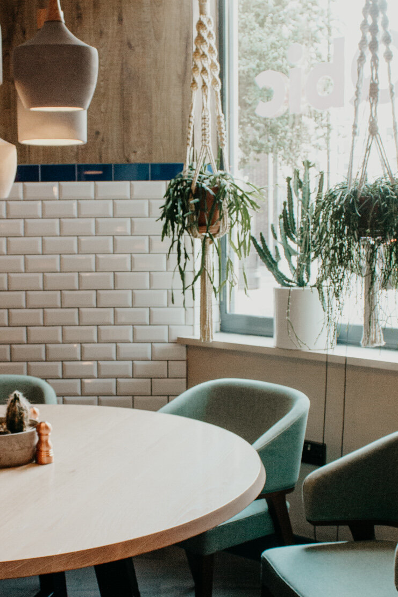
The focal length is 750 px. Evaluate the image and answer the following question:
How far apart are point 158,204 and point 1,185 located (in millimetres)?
1560

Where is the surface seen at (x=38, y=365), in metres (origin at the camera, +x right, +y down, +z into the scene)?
(-0.75, 0.31, 3.49)

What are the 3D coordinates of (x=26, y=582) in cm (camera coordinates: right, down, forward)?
(-69, 114, 297)

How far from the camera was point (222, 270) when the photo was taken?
3455mm

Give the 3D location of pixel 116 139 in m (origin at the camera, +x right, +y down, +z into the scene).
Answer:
(-0.38, -0.72, 3.42)

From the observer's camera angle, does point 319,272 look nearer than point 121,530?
No

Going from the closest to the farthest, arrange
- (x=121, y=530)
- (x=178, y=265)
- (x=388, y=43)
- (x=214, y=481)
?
1. (x=121, y=530)
2. (x=214, y=481)
3. (x=388, y=43)
4. (x=178, y=265)

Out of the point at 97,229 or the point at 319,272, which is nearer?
the point at 319,272

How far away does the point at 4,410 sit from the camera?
8.23 ft

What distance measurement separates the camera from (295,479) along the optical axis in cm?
244

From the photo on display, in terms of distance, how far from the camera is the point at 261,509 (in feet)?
8.01

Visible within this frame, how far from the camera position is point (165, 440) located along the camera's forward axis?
2186 mm

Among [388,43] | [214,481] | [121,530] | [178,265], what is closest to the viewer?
[121,530]

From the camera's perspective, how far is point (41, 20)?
1.80 m

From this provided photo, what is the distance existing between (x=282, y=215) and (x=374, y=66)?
645mm

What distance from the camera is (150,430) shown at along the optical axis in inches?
90.5

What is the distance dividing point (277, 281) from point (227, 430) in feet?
2.55

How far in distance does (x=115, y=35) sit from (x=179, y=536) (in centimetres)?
252

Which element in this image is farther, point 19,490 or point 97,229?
point 97,229

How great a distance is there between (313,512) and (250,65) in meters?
2.13

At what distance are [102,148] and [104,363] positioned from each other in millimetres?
989

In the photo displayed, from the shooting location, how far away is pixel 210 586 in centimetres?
233

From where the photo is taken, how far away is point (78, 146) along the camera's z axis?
11.2 ft
